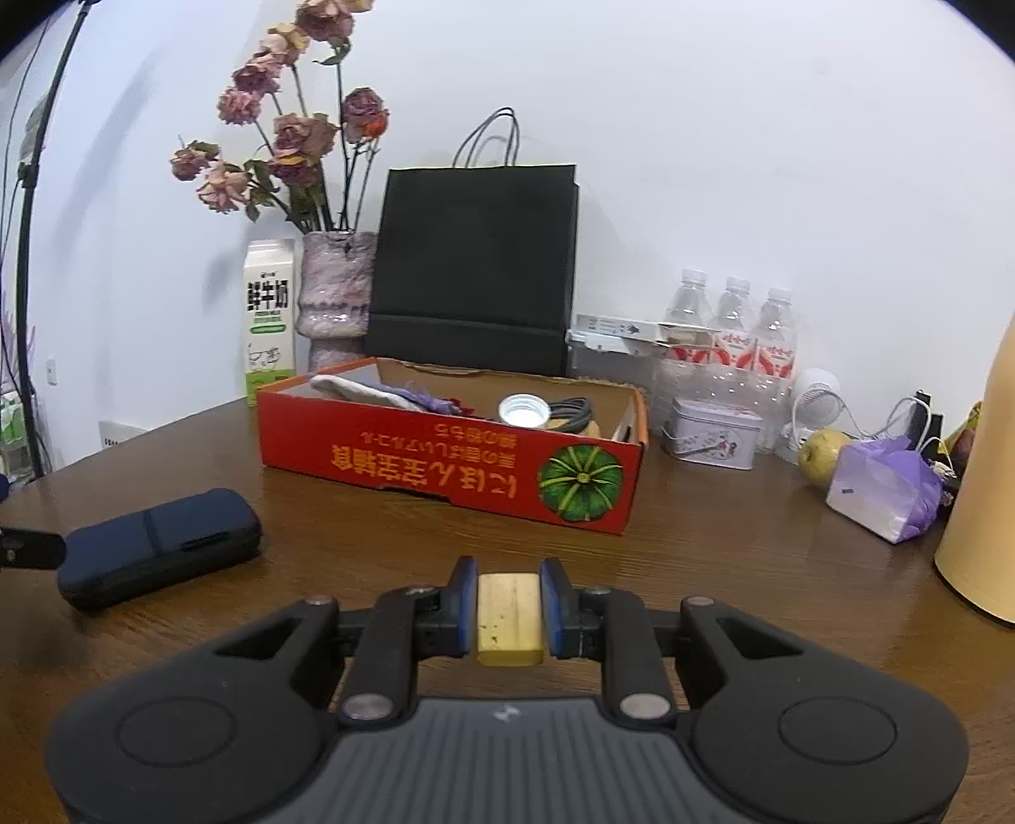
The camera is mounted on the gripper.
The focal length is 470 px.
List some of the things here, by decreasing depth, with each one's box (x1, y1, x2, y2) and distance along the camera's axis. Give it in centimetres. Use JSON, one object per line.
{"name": "clear plastic bottle", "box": [665, 269, 711, 364], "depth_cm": 56.7}
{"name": "clear plastic bottle", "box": [649, 349, 704, 431], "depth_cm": 56.0}
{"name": "clear plastic bottle", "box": [744, 373, 790, 453], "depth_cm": 55.0}
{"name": "clear plastic bottle", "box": [754, 288, 797, 378], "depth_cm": 53.6}
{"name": "black paper bag", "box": [365, 165, 578, 375], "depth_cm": 53.1}
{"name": "dried pink rose", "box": [170, 141, 219, 181], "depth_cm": 47.9}
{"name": "dried pink rose", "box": [266, 154, 322, 187], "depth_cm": 45.5}
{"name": "dried pink rose", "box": [197, 162, 250, 213], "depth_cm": 44.5}
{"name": "yellow pear", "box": [798, 428, 853, 489], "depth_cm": 43.9}
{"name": "dried pink rose", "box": [218, 86, 262, 125], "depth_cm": 43.5}
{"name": "dried pink rose", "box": [274, 113, 338, 161], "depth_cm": 43.3}
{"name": "dried pink rose", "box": [342, 87, 389, 143], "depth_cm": 42.7}
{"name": "purple tissue pack", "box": [826, 436, 943, 544], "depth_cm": 34.3}
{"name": "red cardboard box", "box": [257, 358, 647, 534], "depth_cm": 33.8}
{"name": "dark blue case", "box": [58, 488, 261, 609], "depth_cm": 18.7}

